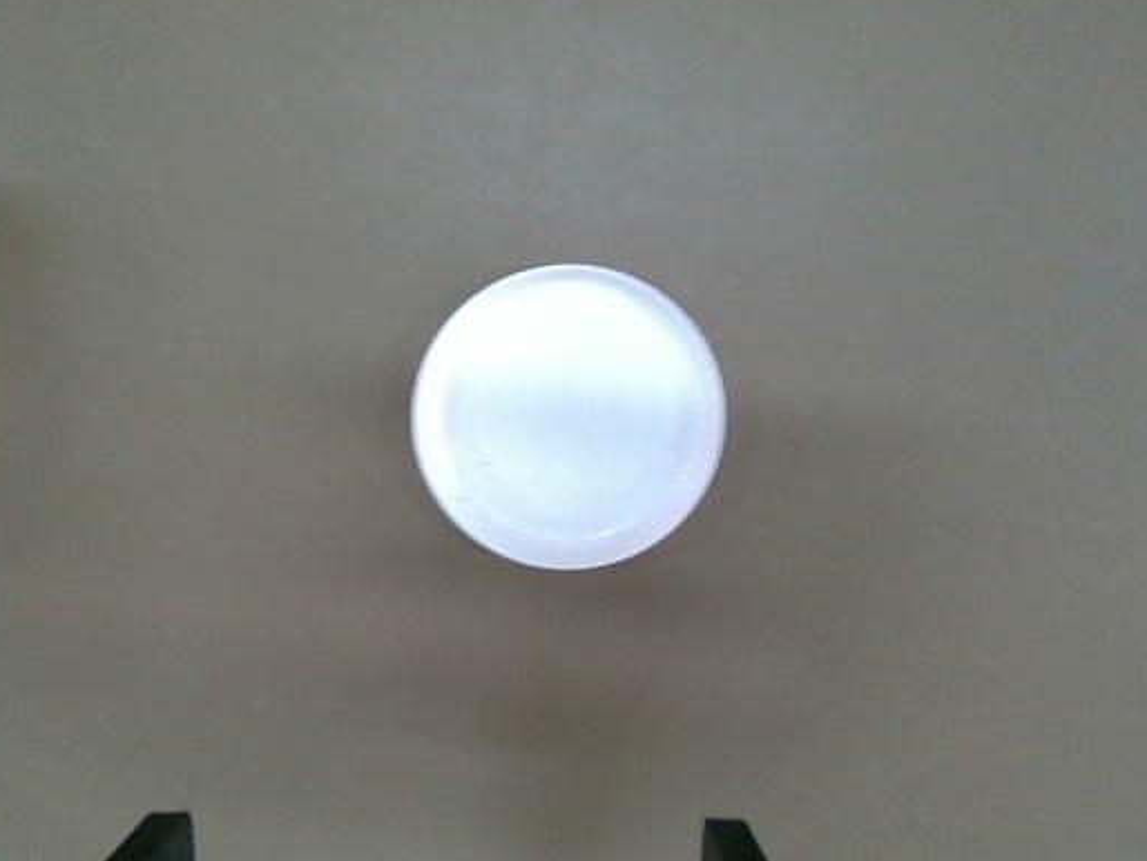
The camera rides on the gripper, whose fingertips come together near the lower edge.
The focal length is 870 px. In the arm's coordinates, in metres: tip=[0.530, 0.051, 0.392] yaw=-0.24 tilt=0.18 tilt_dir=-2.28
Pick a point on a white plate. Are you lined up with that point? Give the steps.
White plate: pixel (570, 418)
Going straight down, the gripper lands at: (541, 448)
Offset right in the image ≈ 0.018 m
Offset up in the image ≈ 0.019 m
Image right, in the arm's axes = (cos(yaw), sin(yaw)) = (cos(-0.24), sin(-0.24)) = (0.971, -0.238)
Image up, in the arm's axes = (-sin(yaw), cos(yaw)) = (0.238, 0.971)
Move = offset right * image right + offset up * image up = 0.018 * (0.971, -0.238) + 0.019 * (0.238, 0.971) = (0.022, 0.014) m
Target = tip + move = (0.530, 0.051) + (0.022, 0.014) = (0.552, 0.065) m
Distance to move = sqrt(0.022^2 + 0.014^2) = 0.026 m
Lined up (within 0.02 m)? 0.026 >= 0.02, so no
